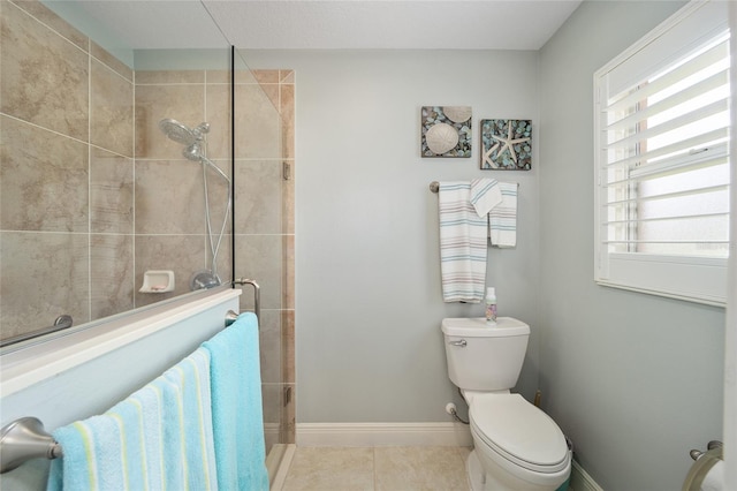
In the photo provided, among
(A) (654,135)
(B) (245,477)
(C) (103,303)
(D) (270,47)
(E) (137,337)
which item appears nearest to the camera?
(E) (137,337)

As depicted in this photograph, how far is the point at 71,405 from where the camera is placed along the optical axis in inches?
18.3

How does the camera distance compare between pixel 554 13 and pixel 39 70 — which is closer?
pixel 39 70

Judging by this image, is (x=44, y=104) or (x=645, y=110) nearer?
(x=44, y=104)

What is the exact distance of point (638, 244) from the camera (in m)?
1.13

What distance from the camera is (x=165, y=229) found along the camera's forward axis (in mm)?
923

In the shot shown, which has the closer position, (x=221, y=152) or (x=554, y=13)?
(x=221, y=152)

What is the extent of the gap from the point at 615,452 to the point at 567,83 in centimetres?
166

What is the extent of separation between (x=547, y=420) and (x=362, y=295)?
102 cm

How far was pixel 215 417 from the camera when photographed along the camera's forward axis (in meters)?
0.69

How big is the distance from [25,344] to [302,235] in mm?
1230

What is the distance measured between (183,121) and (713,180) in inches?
66.6

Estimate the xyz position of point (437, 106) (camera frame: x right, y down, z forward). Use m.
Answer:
(0.39, -0.80, 1.67)

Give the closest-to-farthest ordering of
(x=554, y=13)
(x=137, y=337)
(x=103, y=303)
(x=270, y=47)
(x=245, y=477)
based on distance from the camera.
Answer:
(x=137, y=337), (x=103, y=303), (x=245, y=477), (x=554, y=13), (x=270, y=47)

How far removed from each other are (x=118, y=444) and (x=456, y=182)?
1.61 metres

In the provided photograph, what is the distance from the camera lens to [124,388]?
1.86 feet

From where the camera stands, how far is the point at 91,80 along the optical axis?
802mm

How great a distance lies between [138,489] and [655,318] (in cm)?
147

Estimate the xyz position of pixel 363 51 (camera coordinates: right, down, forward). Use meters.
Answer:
(-0.03, -1.11, 1.67)

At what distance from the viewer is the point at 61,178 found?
29.1 inches

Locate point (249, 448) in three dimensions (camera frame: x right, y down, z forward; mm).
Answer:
(-353, 602, 860)

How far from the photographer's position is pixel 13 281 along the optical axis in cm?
66

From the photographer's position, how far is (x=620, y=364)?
114cm
